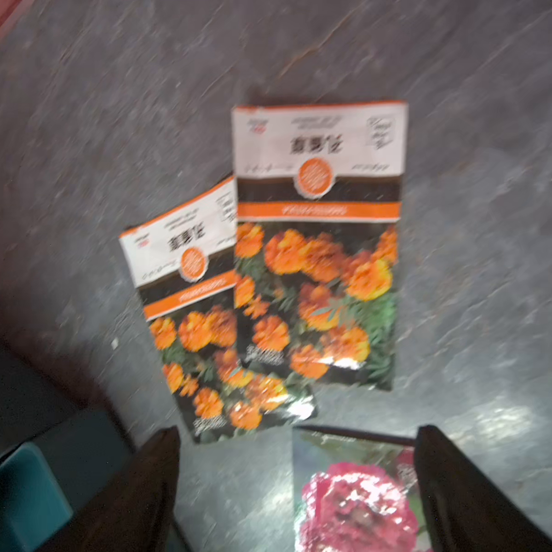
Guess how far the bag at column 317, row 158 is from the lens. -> 20.6 cm
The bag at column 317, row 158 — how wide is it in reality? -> 10.9 cm
